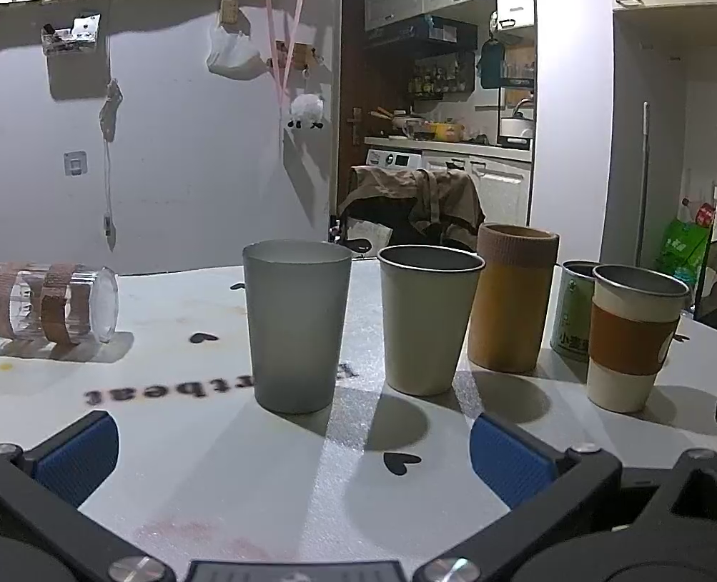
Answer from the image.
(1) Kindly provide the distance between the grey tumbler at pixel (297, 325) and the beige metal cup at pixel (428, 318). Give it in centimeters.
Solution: 9.5 cm
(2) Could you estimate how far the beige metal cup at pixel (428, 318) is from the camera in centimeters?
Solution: 37.8 cm
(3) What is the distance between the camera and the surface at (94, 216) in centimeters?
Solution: 114.3 cm
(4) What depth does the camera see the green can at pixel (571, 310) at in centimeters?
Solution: 48.0 cm
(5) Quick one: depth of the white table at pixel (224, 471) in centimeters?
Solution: 29.4 cm
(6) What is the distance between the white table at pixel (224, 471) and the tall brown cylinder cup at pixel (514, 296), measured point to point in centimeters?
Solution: 26.9 cm
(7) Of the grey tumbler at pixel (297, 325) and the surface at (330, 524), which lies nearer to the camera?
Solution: The surface at (330, 524)
